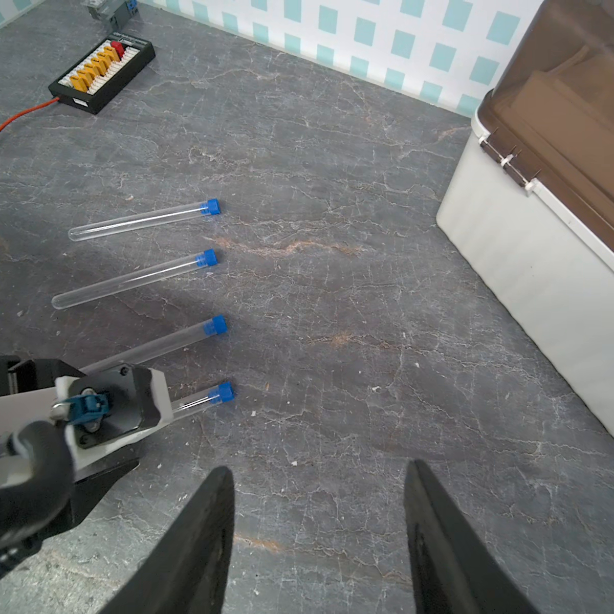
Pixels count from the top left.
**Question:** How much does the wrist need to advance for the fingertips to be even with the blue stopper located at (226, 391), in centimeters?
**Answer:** 18.1 cm

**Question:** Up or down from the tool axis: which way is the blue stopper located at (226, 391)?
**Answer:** down

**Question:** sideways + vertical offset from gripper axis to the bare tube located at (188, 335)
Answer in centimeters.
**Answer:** left: 12.5 cm, then down: 9.1 cm

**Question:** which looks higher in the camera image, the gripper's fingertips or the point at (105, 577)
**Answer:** the gripper's fingertips

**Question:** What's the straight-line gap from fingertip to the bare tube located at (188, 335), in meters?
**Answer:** 0.267 m

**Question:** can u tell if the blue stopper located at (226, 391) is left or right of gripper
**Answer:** left

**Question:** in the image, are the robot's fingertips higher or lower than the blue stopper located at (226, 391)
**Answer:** lower

